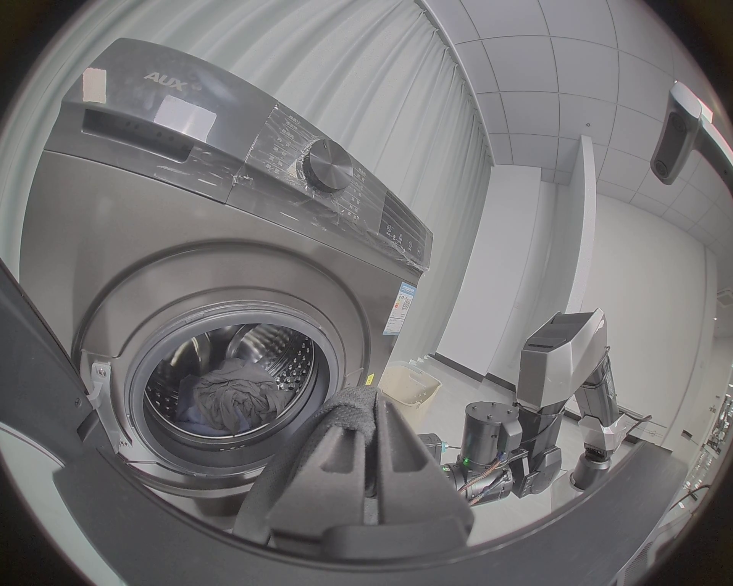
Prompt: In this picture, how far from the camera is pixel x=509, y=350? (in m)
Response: 2.08

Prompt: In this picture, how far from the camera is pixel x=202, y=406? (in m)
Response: 0.30

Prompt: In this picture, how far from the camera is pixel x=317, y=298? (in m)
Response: 0.27

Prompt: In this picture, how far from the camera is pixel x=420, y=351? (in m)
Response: 2.14

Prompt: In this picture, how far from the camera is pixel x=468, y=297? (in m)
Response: 2.38

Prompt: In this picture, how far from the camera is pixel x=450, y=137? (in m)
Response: 1.31

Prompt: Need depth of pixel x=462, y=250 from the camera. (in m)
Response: 2.13

